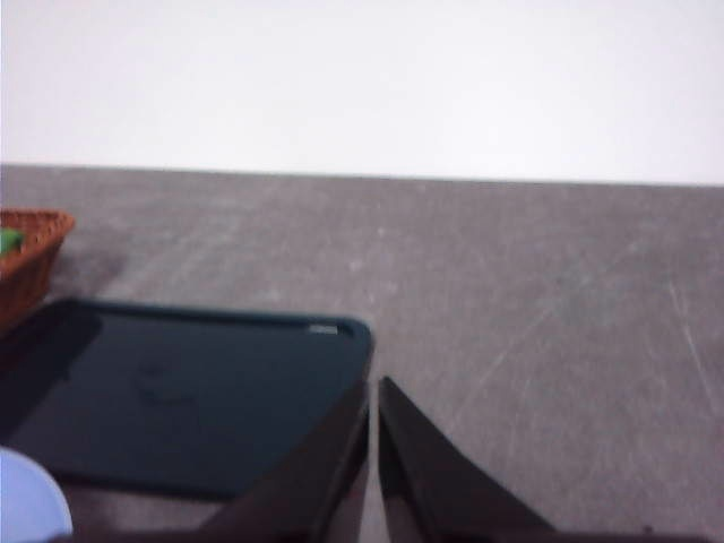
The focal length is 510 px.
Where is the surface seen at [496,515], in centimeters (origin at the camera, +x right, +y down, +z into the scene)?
(1.6, 3.2, 6.7)

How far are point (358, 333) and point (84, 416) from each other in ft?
0.604

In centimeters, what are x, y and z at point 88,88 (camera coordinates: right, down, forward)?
(-40.9, -26.3, 74.3)

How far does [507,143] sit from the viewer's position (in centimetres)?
70.4

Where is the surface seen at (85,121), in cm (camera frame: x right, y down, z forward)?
(-42.8, -22.2, 76.8)

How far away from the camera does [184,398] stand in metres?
0.326

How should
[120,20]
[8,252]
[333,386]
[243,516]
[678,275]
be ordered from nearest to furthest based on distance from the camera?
1. [243,516]
2. [333,386]
3. [8,252]
4. [678,275]
5. [120,20]

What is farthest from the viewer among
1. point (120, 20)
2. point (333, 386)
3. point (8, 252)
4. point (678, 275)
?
point (120, 20)

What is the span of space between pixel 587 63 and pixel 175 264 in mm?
549

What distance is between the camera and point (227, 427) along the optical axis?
1.000 ft

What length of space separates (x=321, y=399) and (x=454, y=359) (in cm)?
10.2

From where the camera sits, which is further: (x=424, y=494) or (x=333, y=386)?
(x=333, y=386)

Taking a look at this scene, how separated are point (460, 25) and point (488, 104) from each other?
10.5 cm

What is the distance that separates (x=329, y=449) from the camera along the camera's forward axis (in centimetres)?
8.5

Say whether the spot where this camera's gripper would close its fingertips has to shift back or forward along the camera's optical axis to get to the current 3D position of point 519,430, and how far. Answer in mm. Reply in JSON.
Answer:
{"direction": "forward", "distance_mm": 181}

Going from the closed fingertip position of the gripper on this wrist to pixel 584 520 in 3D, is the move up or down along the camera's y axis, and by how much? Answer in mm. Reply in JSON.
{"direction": "down", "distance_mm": 94}

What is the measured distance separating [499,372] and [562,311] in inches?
4.12

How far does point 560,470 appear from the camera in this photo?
27.8 cm

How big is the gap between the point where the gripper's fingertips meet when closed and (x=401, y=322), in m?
0.285

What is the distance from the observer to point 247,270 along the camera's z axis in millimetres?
487

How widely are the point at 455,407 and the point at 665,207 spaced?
47.2 cm

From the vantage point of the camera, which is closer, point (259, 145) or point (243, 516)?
point (243, 516)

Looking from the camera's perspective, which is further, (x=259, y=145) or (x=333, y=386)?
(x=259, y=145)

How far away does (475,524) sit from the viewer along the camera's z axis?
6.5 centimetres

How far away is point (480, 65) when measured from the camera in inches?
26.04

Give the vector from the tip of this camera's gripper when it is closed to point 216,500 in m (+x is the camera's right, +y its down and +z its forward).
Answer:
(-0.080, 0.088, 0.138)

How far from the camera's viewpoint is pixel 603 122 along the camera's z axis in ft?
2.222
